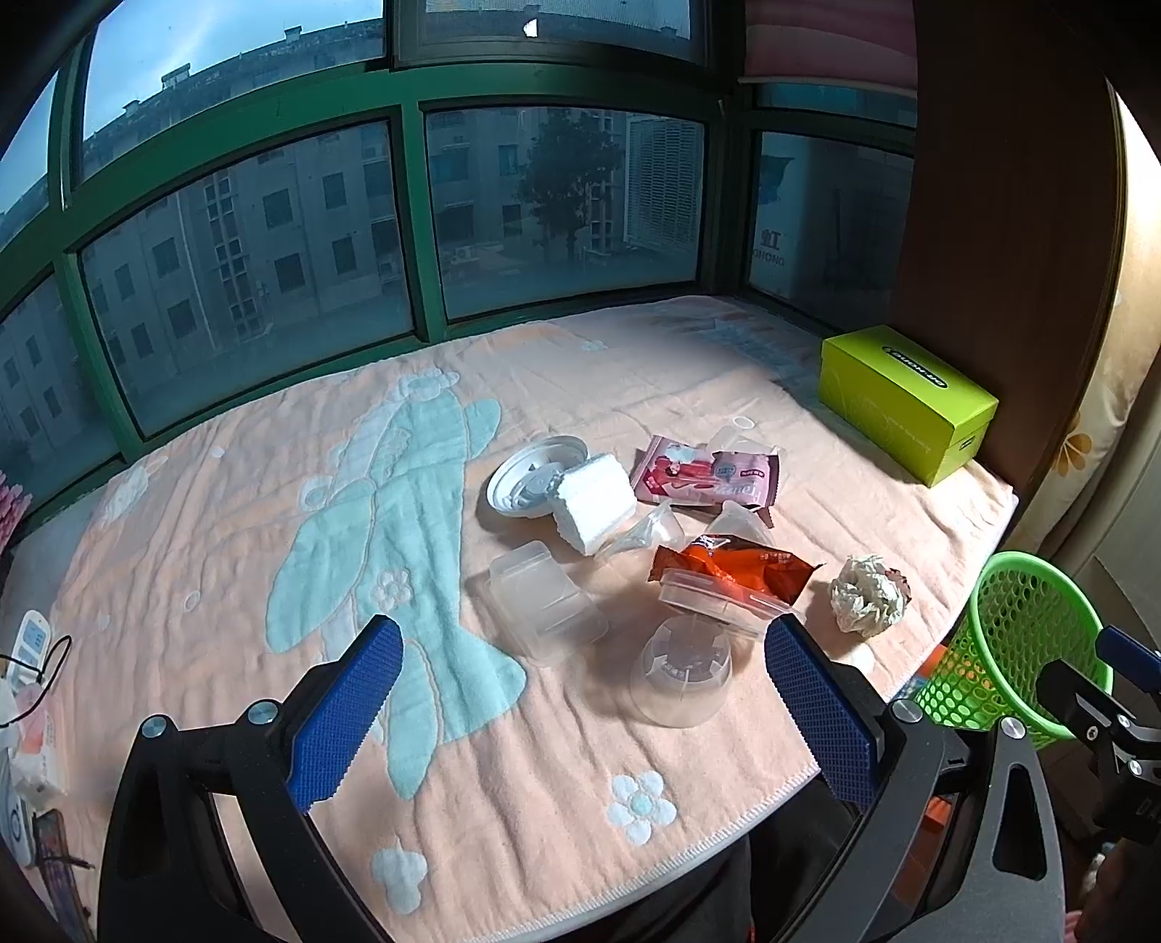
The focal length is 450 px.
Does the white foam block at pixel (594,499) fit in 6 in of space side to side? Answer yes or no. Yes
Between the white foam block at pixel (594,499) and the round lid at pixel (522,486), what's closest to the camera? white foam block
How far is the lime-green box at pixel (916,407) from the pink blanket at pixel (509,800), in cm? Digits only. 50.1
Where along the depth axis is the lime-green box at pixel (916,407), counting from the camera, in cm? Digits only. 36.7
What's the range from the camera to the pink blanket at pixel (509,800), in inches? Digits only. 8.0
